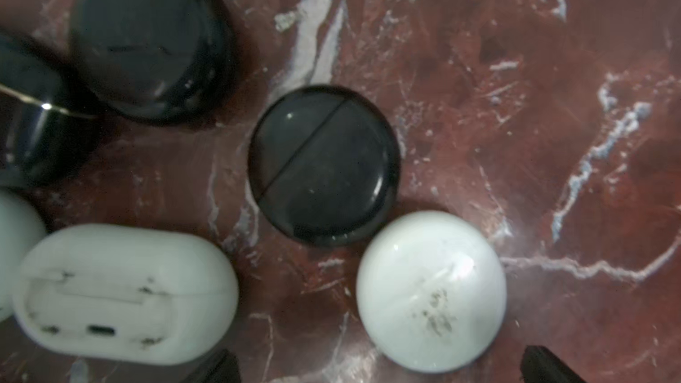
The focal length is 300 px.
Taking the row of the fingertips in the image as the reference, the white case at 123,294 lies above it.
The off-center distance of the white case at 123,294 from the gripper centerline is 3.1 inches left.
